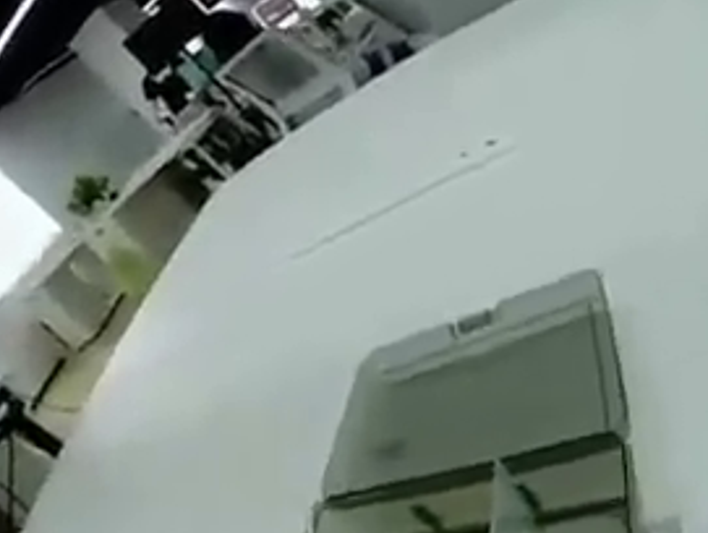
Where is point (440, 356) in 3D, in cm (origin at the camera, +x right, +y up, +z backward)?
(5.4, -5.5, -33.7)

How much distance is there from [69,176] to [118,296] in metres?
1.599

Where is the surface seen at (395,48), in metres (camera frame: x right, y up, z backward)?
(0.209, 1.011, -2.407)

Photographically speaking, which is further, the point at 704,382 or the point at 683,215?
the point at 683,215

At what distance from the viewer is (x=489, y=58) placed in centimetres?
78.8

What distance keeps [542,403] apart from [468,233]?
0.728 feet

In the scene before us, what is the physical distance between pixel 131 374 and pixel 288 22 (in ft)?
8.162

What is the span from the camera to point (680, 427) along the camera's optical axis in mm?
222

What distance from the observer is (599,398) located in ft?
0.774

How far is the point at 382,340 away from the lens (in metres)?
0.428

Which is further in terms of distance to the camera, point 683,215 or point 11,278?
point 11,278

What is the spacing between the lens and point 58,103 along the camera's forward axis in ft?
17.928

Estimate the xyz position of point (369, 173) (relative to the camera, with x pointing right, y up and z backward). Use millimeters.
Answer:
(22, 124, -730)

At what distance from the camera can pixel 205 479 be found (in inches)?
17.30

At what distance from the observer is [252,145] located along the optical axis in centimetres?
449.5

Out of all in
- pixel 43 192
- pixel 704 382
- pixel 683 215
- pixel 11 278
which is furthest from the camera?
pixel 43 192

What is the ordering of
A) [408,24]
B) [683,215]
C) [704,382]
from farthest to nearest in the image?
[408,24], [683,215], [704,382]

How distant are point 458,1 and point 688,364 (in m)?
1.036

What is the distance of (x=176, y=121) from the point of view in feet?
15.222

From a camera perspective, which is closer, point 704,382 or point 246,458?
point 704,382

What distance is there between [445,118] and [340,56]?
174.5 centimetres

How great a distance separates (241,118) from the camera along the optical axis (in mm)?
4367

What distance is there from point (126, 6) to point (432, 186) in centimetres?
613.2
